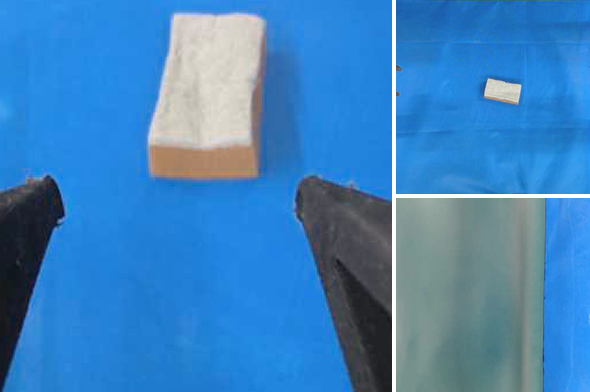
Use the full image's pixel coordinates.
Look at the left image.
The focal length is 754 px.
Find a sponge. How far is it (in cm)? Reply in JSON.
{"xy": [207, 93], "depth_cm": 41.3}
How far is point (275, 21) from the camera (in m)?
0.480
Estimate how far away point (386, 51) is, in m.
0.451
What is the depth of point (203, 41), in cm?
44.1
